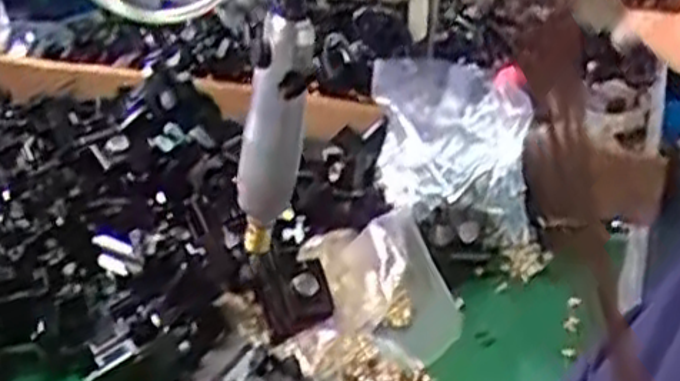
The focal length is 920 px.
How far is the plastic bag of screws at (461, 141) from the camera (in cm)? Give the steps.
Endpoints: (490, 77), (490, 246)
Real size ~ 18.0 cm
Size in pixels = 246 - 77 = 169 px
Depth = focal length * real size / size in pixels = 920 * 18.0 / 169 = 98.0 cm
